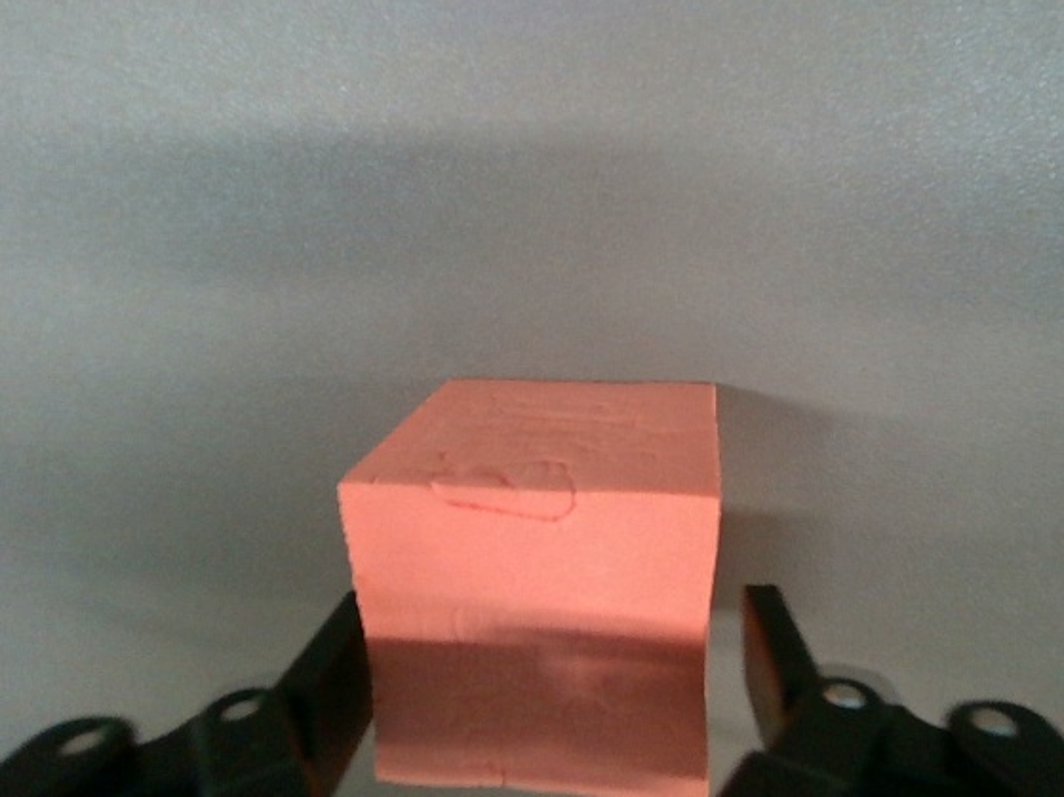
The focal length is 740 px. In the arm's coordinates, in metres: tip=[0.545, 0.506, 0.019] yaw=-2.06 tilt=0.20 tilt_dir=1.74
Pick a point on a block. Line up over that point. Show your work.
Block: pixel (530, 525)
Spot straight below the gripper: (565, 611)
Error right in the picture ≈ 0.004 m
Error up in the picture ≈ 0.042 m
Picture right, in the arm's axes = (cos(yaw), sin(yaw)) = (cos(-2.06), sin(-2.06)) = (-0.470, -0.883)
Picture up, in the arm's axes = (-sin(yaw), cos(yaw)) = (0.883, -0.470)
Move = error right * picture right + error up * picture up = 0.004 * (-0.470, -0.883) + 0.042 * (0.883, -0.470) = (0.035, -0.023) m
Goal = tip + move = (0.545, 0.506) + (0.035, -0.023) = (0.580, 0.483) m
Length of the move = sqrt(0.035^2 + (-0.023)^2) = 0.042 m
Lined up already (within 0.02 m)? 0.042 >= 0.02, so no
